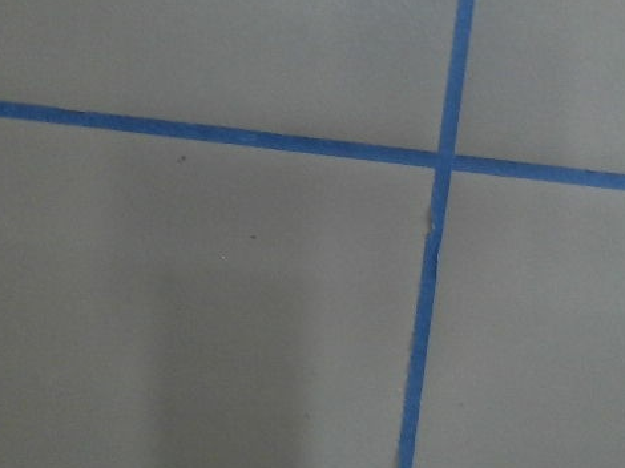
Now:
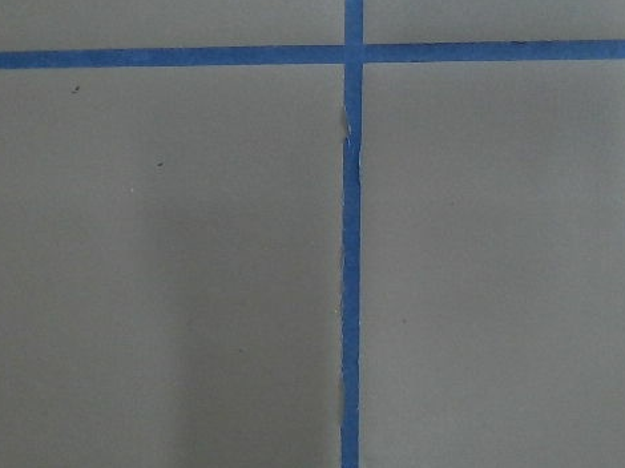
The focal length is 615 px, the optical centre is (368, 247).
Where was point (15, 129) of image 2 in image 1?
[117, 186]
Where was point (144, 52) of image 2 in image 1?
[252, 133]
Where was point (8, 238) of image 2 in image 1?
[95, 287]
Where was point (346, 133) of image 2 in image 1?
[429, 229]
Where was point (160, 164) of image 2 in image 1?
[253, 236]
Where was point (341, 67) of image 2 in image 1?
[431, 171]
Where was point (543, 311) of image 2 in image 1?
[585, 409]
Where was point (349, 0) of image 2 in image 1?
[445, 114]
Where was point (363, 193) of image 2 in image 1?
[438, 285]
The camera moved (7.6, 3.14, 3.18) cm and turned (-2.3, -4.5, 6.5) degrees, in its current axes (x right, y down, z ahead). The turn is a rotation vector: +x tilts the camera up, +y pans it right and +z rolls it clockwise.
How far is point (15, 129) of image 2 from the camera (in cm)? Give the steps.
Same point in image 1: (117, 186)
Lens distortion: small
With the camera's turn undone = (117, 186) rotated by (2.3, 4.5, -6.5) degrees = (164, 189)
Disparity in x = 164 − 15 = 149 px
Pixels from centre = 164 − 368 = -204 px
Depth = (focal length × move right − pixels from centre × move ahead) ÷ disparity = (615 × 7.6 − (-204) × 3.18) ÷ 149 = (4674 − (-648.72)) ÷ 149 = 5322.72 ÷ 149 = 35.7 cm
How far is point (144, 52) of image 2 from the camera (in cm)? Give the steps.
Same point in image 1: (252, 133)
Lens distortion: small
With the camera's turn undone = (252, 133) rotated by (2.3, 4.5, -6.5) degrees = (287, 120)
Disparity in x = 287 − 144 = 143 px
Pixels from centre = 287 − 368 = -81 px
Depth = (focal length × move right − pixels from centre × move ahead) ÷ disparity = (615 × 7.6 − (-81) × 3.18) ÷ 143 = (4674 − (-257.58)) ÷ 143 = 4931.58 ÷ 143 = 34.5 cm
